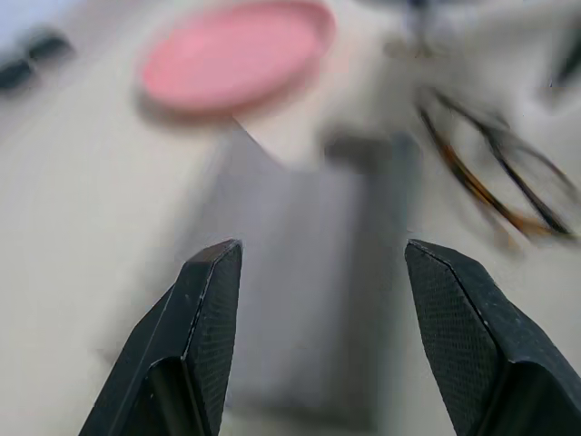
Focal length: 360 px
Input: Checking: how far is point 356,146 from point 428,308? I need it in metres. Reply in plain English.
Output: In the real scene, point 356,146 and point 428,308 are separated by 0.157 metres, point to point.
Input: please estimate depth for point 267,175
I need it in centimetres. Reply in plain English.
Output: The distance from the camera to point 267,175 is 22.8 centimetres.
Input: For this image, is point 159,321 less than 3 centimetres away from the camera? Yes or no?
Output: No.
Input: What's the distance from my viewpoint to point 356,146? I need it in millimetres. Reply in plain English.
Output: The depth of point 356,146 is 227 millimetres.
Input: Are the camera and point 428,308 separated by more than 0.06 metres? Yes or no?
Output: Yes.
